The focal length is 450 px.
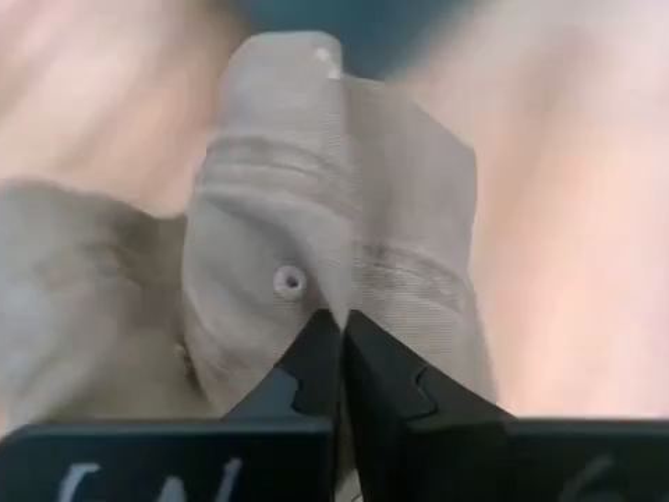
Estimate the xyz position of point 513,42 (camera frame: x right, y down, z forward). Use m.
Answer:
(0.098, -0.114, 0.255)

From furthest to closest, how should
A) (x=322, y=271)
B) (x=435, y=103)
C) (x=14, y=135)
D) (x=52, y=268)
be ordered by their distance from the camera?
(x=435, y=103), (x=14, y=135), (x=52, y=268), (x=322, y=271)

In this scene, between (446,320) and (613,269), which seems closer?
(446,320)

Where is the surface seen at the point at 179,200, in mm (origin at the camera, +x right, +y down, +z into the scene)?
(-66, -21, 186)

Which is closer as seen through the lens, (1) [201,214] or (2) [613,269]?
(1) [201,214]

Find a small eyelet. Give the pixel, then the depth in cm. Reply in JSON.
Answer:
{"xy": [289, 280], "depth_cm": 11.3}

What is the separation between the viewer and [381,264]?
123mm

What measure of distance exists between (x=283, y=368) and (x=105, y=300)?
88mm

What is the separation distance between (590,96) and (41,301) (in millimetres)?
283

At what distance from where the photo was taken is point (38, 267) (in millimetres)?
130

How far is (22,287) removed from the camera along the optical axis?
12.7cm

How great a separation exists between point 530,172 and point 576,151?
0.03m

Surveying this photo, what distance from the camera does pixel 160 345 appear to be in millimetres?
140

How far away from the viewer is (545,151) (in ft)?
0.80

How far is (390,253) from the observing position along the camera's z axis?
0.412 feet

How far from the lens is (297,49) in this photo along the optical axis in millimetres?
128

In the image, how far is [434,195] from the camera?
14.1 cm
